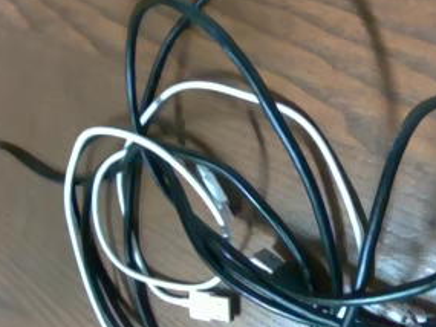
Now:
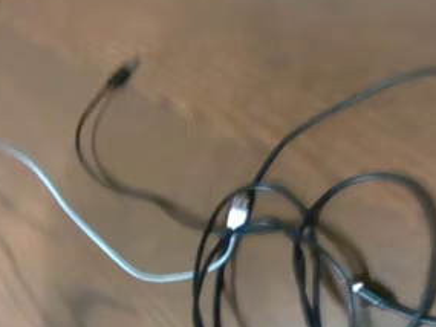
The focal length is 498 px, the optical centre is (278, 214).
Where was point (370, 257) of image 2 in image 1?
[285, 196]
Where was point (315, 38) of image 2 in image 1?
out of view
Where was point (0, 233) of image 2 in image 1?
out of view
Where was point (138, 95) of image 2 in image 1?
out of view
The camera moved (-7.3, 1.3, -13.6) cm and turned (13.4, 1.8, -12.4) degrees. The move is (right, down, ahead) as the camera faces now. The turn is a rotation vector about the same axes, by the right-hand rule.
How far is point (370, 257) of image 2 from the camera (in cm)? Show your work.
Match in image 1: (285, 196)
Lens distortion: small
Corrected for the turn = (285, 196) rotated by (-13.4, -1.8, 12.4) degrees = (260, 313)
Disparity in x = 260 - 370 = -110 px
Pixels from centre = 260 - 278 = -18 px
Depth = (focal length × move right - pixels from centre × move ahead) / disparity = (498 × (-7.3) - (-18) × (-13.6)) / (-110) = (-3635.4 - 244.8) / (-110) = -3880.2 / (-110) = 35.3 cm
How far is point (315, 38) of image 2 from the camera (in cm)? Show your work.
Match in image 1: out of view, so can't triangulate
Estimated depth ≈ 43.4 cm
